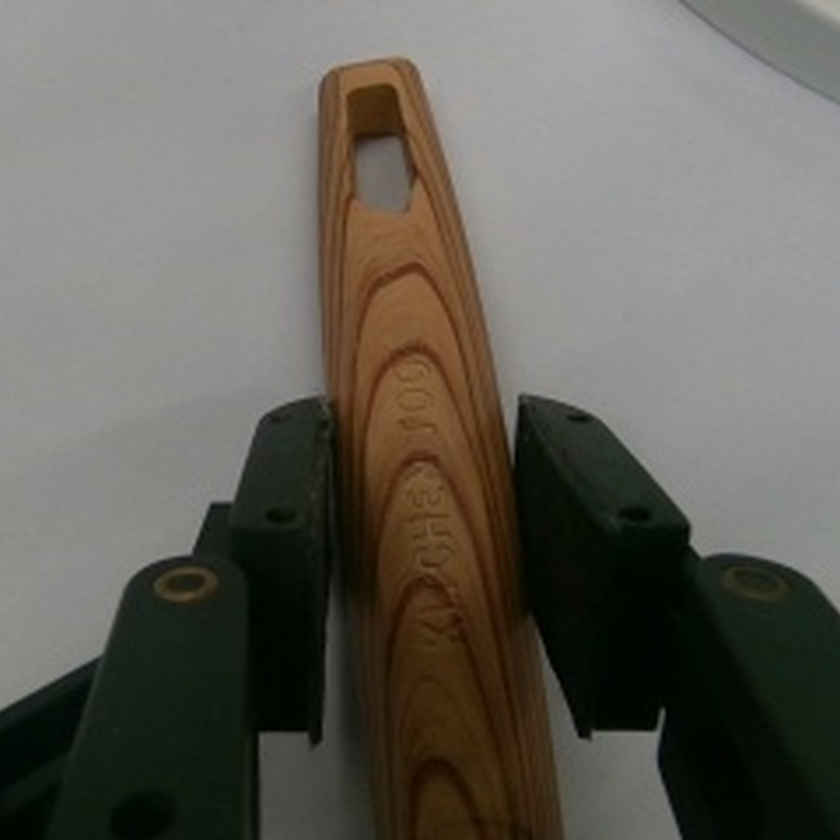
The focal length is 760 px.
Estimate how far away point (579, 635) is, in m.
0.075
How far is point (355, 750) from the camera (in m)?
0.095
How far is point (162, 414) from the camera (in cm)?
11.3
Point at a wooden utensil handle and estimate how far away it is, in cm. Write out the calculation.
Position in the image: (425, 316)
Opposite edges: (341, 465), (504, 445)
Apparent span = sqrt((504 - 341)^2 + (465 - 445)^2) = 164 px
Physical span: about 2.0 cm
Depth = focal length * physical span / apparent span = 760 * 2.0 / 164 = 9.3 cm
